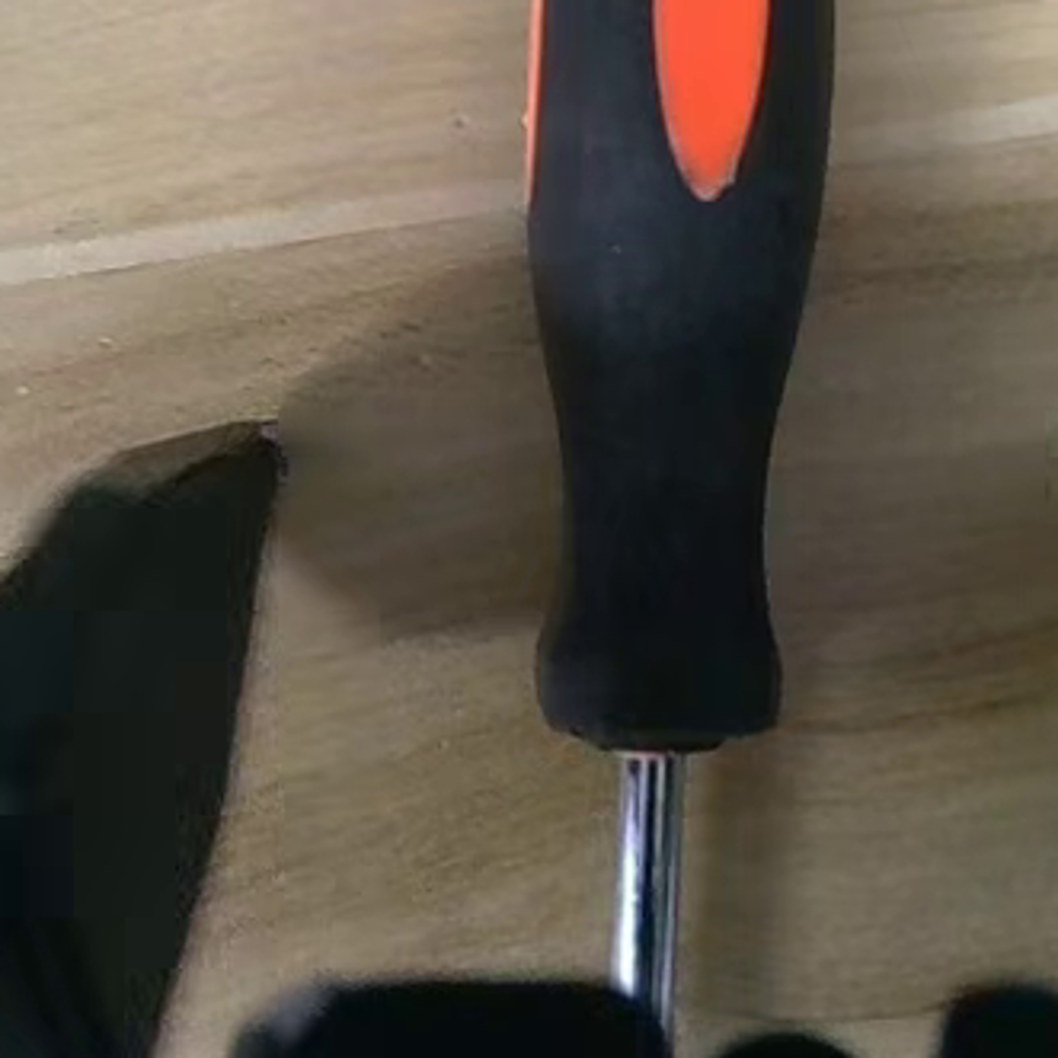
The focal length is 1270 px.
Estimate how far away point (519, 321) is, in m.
0.111
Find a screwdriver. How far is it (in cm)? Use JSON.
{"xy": [682, 27], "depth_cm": 9.2}
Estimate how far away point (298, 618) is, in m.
0.107
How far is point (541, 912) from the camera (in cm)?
10.5
